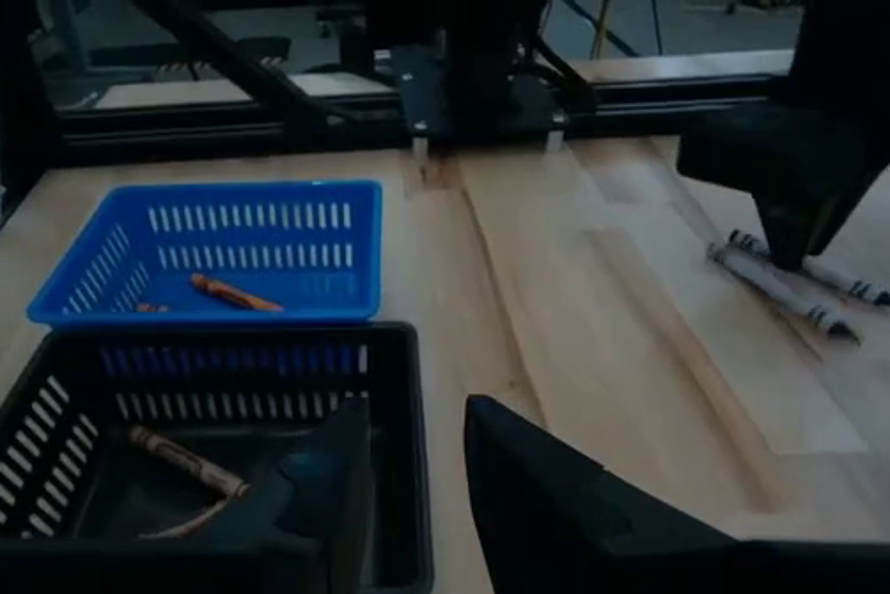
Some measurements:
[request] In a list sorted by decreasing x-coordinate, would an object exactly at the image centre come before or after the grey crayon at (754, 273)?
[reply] after
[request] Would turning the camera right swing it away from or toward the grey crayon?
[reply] toward
